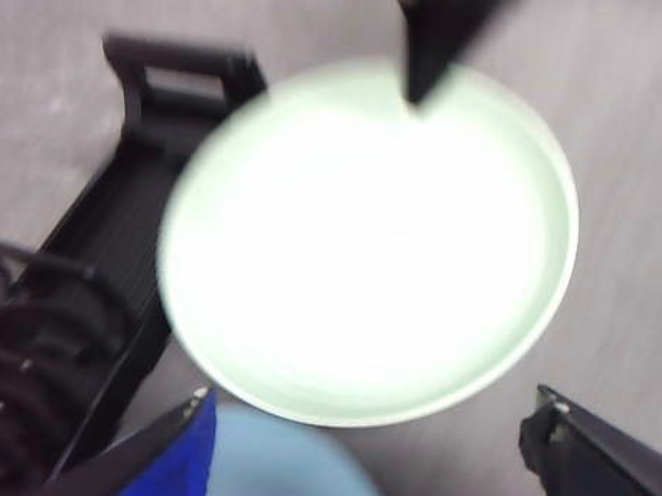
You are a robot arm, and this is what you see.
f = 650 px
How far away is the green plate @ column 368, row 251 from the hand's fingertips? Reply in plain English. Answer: Distance from the fingertips to the green plate @ column 368, row 251: 19.5 cm.
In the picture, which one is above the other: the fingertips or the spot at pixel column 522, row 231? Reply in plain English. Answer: In the picture, the spot at pixel column 522, row 231 is above the fingertips.
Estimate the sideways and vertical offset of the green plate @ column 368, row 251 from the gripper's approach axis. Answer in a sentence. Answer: It's 0.3 cm to the left and 3.0 cm down in the gripper's frame.
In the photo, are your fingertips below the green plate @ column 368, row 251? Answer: Yes.
